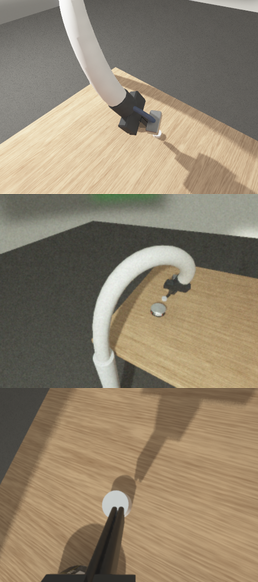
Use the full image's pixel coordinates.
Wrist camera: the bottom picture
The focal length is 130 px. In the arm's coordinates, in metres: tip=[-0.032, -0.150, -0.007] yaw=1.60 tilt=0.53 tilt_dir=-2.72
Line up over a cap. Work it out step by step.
Cap: pixel (116, 501)
Spot straight below the gripper: (129, 514)
Offset right in the picture: about -0.011 m
Offset up in the picture: about 0.015 m
Picture right, in the arm's axes = (cos(yaw), sin(yaw)) = (cos(1.60), sin(1.60)) = (-0.029, 1.000)
Picture up, in the arm's axes = (-sin(yaw), cos(yaw)) = (-1.000, -0.029)
Move = offset right * picture right + offset up * picture up = -0.011 * (-0.029, 1.000) + 0.015 * (-1.000, -0.029) = (-0.015, -0.011) m
Target = tip + move = (-0.032, -0.150) + (-0.015, -0.011) = (-0.047, -0.161) m
Distance to move = sqrt((-0.015)^2 + (-0.011)^2) = 0.019 m
Lined up before moving (within 0.02 m)? 0.019 < 0.02, so yes
